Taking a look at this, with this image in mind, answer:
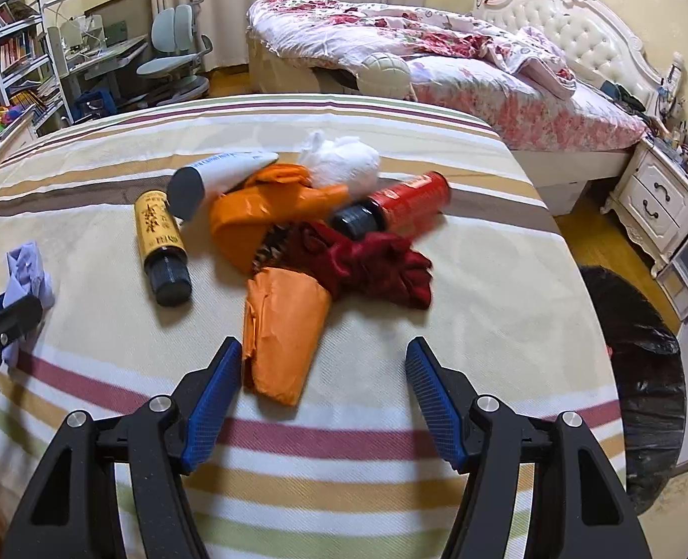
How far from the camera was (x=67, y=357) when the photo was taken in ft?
0.342

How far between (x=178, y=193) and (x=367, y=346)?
117mm

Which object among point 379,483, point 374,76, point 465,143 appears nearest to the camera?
point 379,483

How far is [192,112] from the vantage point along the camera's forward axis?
266 mm

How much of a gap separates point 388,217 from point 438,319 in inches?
2.14

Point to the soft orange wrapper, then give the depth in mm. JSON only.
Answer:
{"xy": [283, 339], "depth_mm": 107}

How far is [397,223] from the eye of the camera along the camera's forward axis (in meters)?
0.153

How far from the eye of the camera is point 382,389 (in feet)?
0.380

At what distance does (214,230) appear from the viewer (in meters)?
0.131

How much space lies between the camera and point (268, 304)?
0.111 meters

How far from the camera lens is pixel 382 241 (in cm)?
12.7

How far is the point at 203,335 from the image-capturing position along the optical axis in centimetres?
12.3

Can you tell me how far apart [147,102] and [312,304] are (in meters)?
2.461

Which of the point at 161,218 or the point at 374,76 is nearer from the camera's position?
the point at 161,218

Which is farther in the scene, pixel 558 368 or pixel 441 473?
pixel 558 368

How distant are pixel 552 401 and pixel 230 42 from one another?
9.604 ft

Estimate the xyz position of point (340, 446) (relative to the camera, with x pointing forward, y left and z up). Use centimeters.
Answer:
(10.1, 0.1, -6.1)

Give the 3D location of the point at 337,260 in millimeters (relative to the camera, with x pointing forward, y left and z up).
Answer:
(125, 2, 7)
